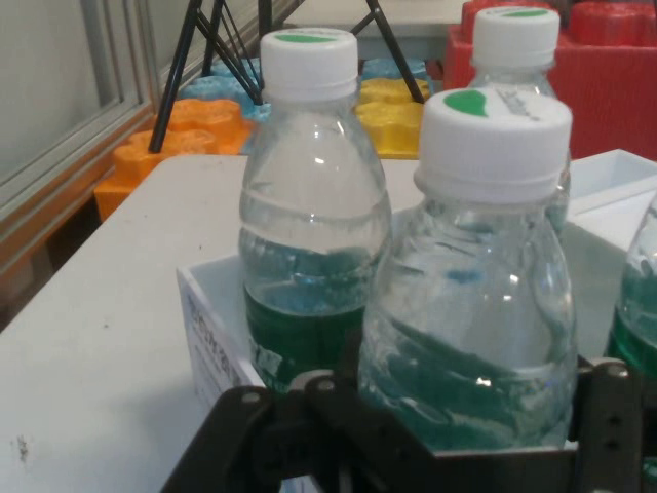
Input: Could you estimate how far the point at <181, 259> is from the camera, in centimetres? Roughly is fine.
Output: Approximately 45 centimetres.
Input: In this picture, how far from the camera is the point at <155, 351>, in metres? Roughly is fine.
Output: 0.36 metres.
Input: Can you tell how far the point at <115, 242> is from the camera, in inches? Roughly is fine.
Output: Approximately 19 inches.
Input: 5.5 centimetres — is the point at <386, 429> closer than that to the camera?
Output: no
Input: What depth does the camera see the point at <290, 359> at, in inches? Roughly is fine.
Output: Somewhere near 9 inches.
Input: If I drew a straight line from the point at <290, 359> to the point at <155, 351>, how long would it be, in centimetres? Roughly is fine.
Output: 15 centimetres
